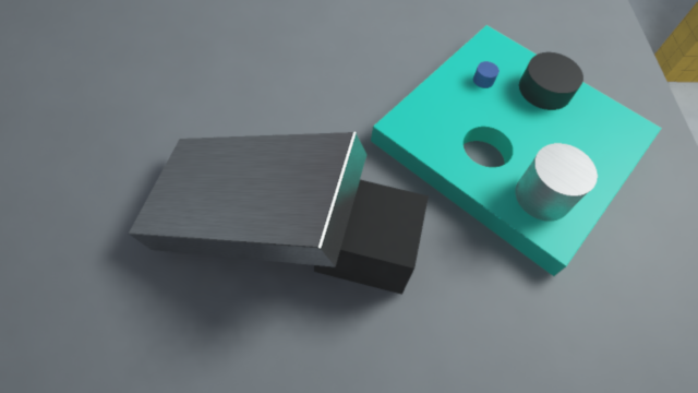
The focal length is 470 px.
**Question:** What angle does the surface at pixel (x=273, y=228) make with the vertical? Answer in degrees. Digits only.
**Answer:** 67

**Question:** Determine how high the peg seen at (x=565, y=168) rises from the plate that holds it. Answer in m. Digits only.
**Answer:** 0.03

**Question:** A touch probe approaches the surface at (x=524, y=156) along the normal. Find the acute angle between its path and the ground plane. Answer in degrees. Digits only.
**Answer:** 90

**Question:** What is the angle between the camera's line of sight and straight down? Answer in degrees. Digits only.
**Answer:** 30

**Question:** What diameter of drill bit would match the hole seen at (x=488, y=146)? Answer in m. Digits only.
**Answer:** 0.04

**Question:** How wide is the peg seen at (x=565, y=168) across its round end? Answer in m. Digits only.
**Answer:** 0.04

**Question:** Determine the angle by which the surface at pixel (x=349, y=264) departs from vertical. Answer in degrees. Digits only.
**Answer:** 0

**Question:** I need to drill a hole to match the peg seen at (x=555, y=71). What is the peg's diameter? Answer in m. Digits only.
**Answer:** 0.04

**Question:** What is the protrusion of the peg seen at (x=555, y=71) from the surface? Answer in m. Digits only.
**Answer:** 0.02

